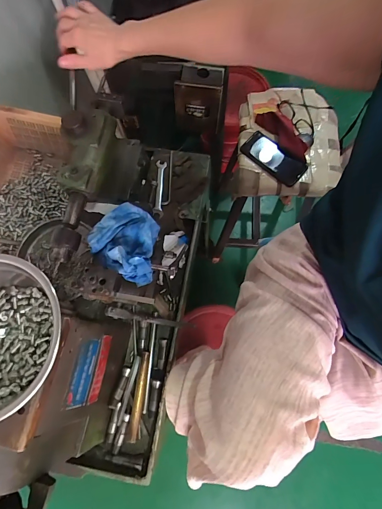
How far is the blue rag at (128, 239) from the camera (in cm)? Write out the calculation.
Opposite edges: (88, 234), (152, 280)
Real size across the view ≈ 11.8 cm
Size in the image = √((152 − 88)² + (280 − 234)²) = 79 px
Focal length ≈ 290 px
Depth = focal length × real size / size in the image = 290 × 11.8 / 79 = 43.3 cm
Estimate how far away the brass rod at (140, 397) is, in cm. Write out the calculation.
Opposite edges: (146, 351), (132, 443)
Real size across the view ≈ 18.2 cm
Size in the image = √((146 − 132)² + (443 − 351)²) = 93 px
Depth = focal length × real size / size in the image = 290 × 18.2 / 93 = 56.8 cm
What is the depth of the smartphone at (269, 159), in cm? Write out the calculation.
Opposite edges: (246, 141), (300, 178)
Real size across the view ≈ 16.2 cm
Size in the image = √((300 − 246)² + (178 − 141)²) = 65 px
Depth = focal length × real size / size in the image = 290 × 16.2 / 65 = 72.3 cm
